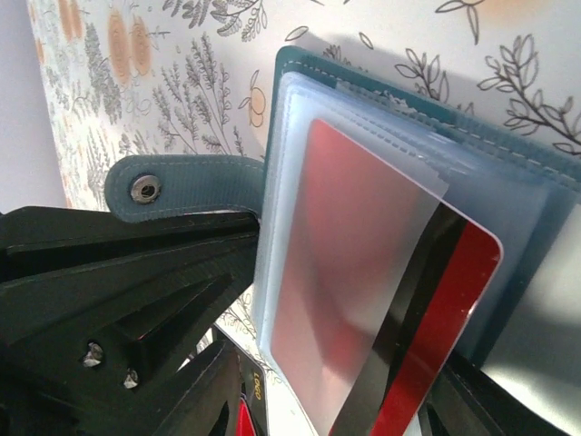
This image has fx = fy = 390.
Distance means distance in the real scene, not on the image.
Query: What's the straight distance from the point at (39, 392) over to the point at (112, 398)?
Result: 2.2 centimetres
Query: What's the straight distance from the point at (497, 102) over to the point at (259, 307)?
Result: 10.2 centimetres
Query: What's the straight distance from the point at (62, 235) over to the point at (219, 51)?
Result: 8.5 centimetres
Query: Give me the range from the camera to the point at (497, 102).
Result: 7.1 centimetres
Query: depth of the point at (112, 398)
Result: 13.2 centimetres
Query: Distance of the point at (219, 51) from the lens?
Result: 15.2 centimetres
Query: What depth does the camera see the point at (30, 158) at?
Result: 59.2 centimetres
Query: I'd like the distance from the camera to the point at (259, 307).
Result: 14.1 centimetres
